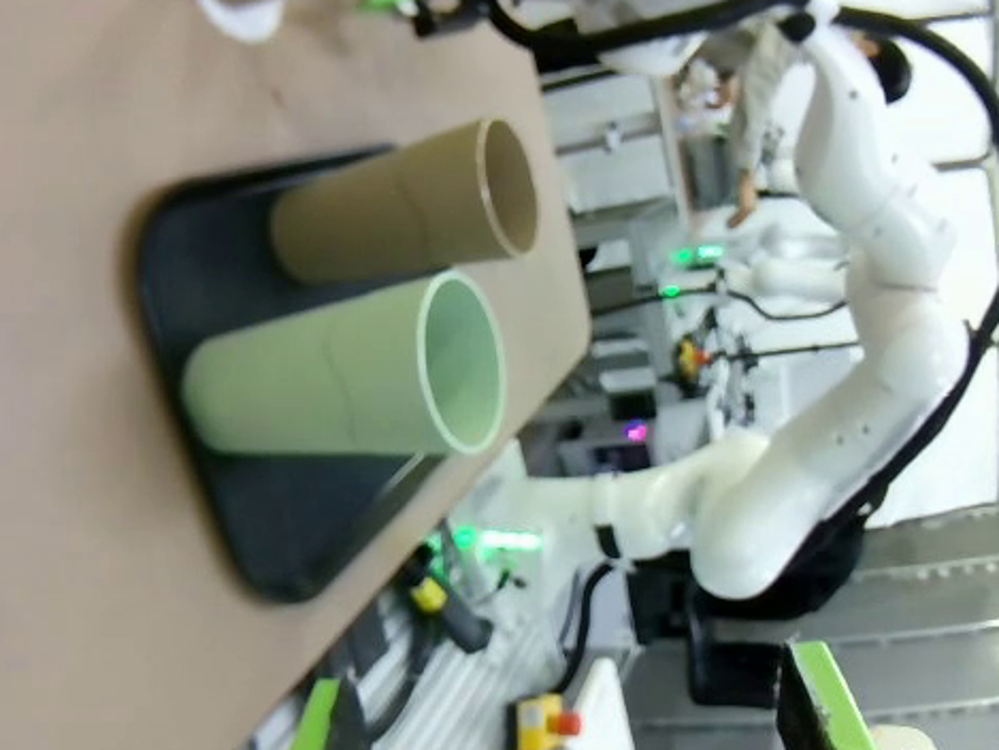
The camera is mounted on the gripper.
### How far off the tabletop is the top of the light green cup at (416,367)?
Approximately 16.3 centimeters

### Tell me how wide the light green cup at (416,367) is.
Approximately 7.1 centimeters

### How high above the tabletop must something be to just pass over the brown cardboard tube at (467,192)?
Approximately 16.2 centimeters

